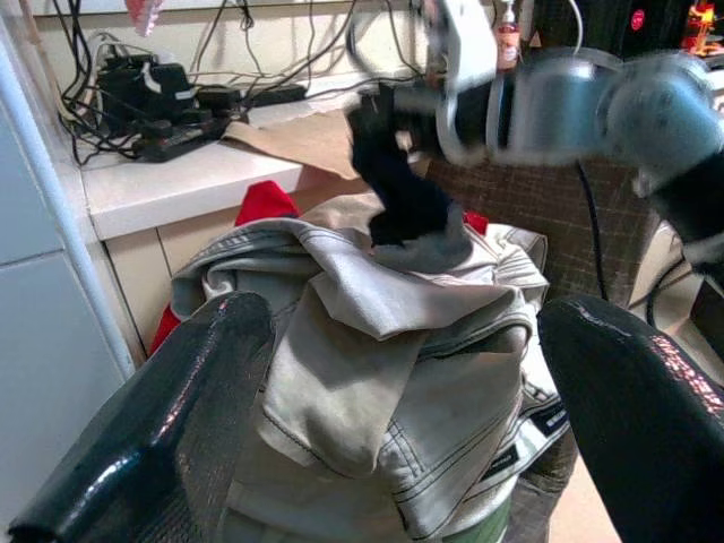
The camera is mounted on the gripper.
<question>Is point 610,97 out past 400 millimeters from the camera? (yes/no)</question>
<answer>No</answer>
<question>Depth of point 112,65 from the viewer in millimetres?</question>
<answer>753 millimeters</answer>
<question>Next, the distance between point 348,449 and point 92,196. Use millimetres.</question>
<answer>458 millimeters</answer>
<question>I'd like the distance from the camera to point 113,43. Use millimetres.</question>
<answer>800 millimeters</answer>
